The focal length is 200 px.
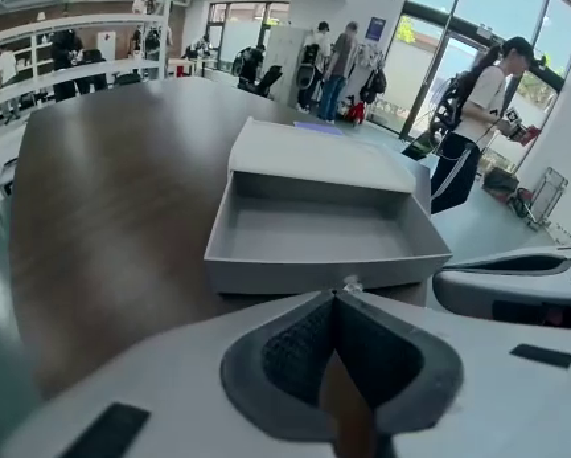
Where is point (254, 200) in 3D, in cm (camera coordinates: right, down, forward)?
(-4.1, -3.7, 26.3)

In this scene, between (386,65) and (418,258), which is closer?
(418,258)

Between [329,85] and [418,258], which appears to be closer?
[418,258]

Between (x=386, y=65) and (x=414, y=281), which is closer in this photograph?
(x=414, y=281)

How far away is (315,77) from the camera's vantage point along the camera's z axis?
2.970 metres

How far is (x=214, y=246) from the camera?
0.548 feet

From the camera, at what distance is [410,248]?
238mm

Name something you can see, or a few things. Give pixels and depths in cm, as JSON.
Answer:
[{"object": "drawer", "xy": [324, 241], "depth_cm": 23.8}]

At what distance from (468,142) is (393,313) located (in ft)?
4.589

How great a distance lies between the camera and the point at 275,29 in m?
3.062

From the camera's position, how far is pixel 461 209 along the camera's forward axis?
1.953 m

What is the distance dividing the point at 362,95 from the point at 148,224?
409.9cm

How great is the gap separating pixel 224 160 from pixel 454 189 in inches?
54.84

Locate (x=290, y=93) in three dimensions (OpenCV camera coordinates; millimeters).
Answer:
(-6, -2780, 3560)

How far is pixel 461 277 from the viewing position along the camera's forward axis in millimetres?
93

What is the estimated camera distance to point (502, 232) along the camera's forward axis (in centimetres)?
175.7

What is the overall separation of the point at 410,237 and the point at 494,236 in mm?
2805

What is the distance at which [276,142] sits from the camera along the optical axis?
0.846 ft
